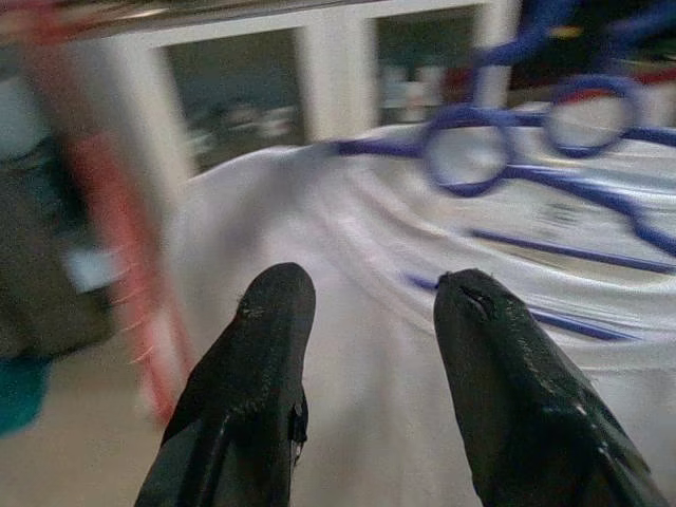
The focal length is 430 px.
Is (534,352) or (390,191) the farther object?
(390,191)

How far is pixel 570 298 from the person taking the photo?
0.209 m

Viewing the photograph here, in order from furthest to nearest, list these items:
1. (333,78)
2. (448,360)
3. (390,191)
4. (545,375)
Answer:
(333,78), (390,191), (448,360), (545,375)

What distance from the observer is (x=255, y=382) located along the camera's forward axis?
0.062m

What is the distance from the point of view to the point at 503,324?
72 mm

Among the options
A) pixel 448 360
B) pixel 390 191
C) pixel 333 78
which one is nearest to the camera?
pixel 448 360

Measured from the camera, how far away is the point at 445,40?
904 mm

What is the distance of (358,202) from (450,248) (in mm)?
53

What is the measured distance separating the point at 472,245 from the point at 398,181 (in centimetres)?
5.0

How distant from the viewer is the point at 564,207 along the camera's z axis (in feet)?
0.705

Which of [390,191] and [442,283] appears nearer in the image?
[442,283]

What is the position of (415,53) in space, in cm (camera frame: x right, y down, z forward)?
(15.6, -43.0, 92.2)

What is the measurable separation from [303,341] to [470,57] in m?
0.978

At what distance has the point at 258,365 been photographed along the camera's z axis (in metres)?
0.065

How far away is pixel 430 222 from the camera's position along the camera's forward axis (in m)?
0.222

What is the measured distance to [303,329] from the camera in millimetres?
81

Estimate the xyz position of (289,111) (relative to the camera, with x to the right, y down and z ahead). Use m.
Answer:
(-0.113, -0.297, 0.902)

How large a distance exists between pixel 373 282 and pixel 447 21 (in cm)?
83.9

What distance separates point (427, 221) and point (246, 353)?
0.169m

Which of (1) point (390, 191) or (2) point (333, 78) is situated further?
(2) point (333, 78)

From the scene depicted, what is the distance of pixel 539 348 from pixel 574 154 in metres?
0.198

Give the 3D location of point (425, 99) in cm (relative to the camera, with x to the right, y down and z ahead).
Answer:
(18.6, -34.8, 97.7)

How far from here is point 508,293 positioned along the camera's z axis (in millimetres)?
82
